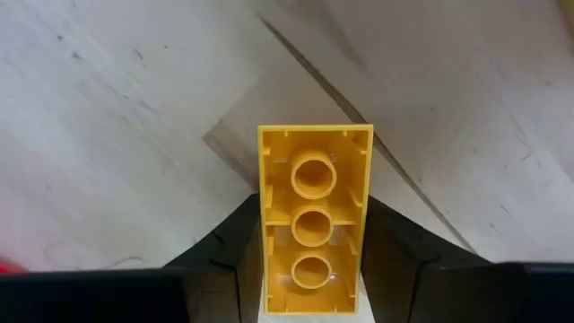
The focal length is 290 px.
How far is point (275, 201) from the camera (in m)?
0.090
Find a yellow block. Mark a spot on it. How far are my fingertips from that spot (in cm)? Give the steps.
Where the fingertips would meet: at (313, 210), depth ~ 10.9 cm
Yellow block: at (314, 156), depth ~ 8.2 cm
Ahead = object depth - fingertip depth = 8.2 - 10.9 = -2.7 cm
Right of the fingertips ~ -0.2 cm
Down from the fingertips ~ -2.0 cm
Straight-line distance = sqrt(ahead**2 + right**2 + down**2) = sqrt((-2.7)**2 + (-0.2)**2 + (-2.0)**2) = 3.4 cm
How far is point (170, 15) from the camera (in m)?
0.095
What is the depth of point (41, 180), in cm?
11.3
